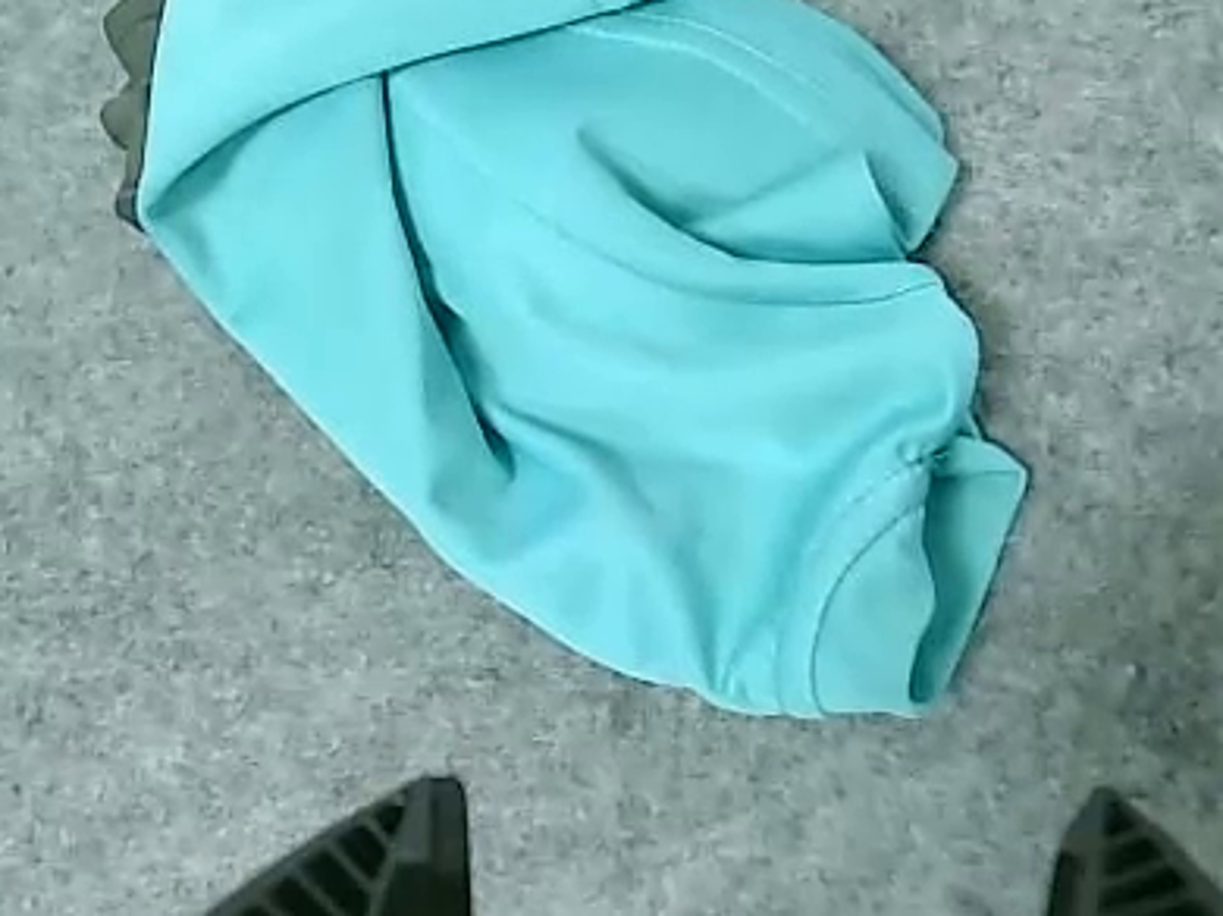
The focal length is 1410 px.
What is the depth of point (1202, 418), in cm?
28.4
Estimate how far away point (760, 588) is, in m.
0.271
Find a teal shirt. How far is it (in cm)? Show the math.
Pixel: (591, 268)
Opposite edges: (373, 482), (852, 30)
Apparent size = sqrt((852 - 373)^2 + (482 - 30)^2) = 659 px
Real size ≈ 13.6 cm
Distance = focal length * real size / apparent size = 1410 * 13.6 / 659 = 29.1 cm
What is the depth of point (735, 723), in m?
0.292
